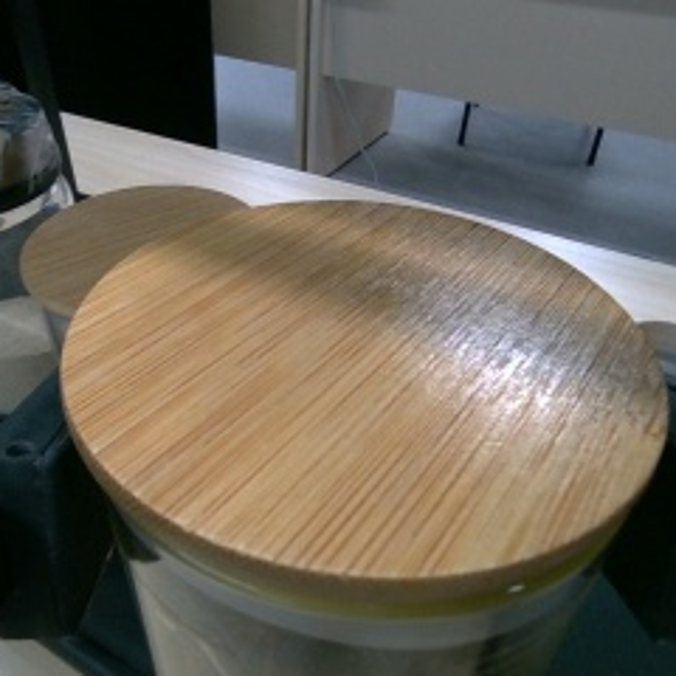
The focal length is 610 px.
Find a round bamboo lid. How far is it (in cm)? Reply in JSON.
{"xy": [364, 390], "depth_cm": 5.6}
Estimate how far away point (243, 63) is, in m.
2.72
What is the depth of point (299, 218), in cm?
7.8
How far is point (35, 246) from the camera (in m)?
0.17
